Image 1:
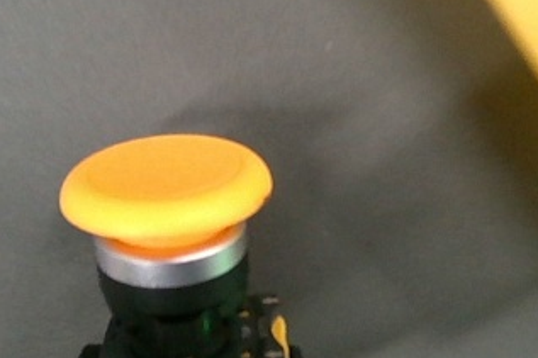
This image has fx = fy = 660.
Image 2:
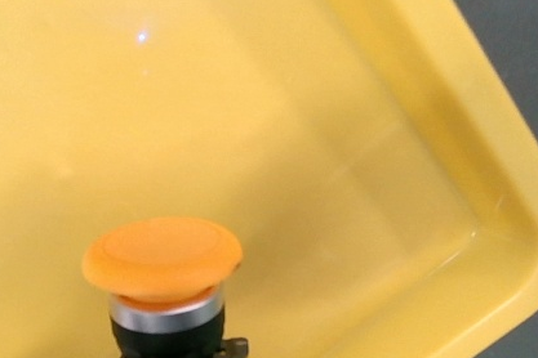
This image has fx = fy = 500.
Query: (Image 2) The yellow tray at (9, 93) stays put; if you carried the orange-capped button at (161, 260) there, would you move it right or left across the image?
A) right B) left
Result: B)
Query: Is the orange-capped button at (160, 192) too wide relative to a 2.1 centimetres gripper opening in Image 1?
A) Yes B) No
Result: A)
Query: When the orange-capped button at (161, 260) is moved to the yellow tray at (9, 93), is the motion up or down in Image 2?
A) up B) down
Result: A)
